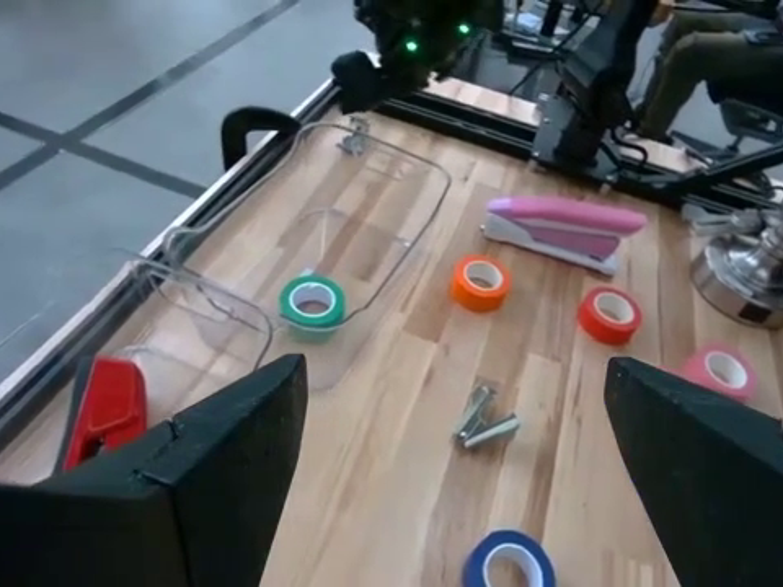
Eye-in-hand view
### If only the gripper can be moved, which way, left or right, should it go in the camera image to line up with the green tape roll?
left

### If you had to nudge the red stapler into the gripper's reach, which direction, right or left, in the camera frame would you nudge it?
right

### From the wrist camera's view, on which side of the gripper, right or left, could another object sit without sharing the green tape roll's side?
right

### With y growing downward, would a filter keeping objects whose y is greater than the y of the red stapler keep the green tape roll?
no

